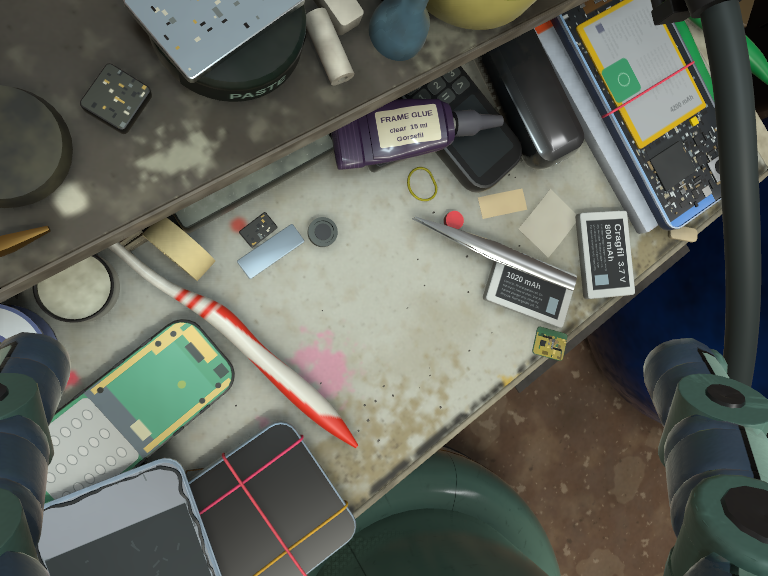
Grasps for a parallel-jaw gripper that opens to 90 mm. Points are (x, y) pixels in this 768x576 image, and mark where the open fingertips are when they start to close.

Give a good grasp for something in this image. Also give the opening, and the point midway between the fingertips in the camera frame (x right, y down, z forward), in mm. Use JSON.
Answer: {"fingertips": [[475, 317], [502, 228]], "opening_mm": 56, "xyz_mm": [62, -9, 343]}

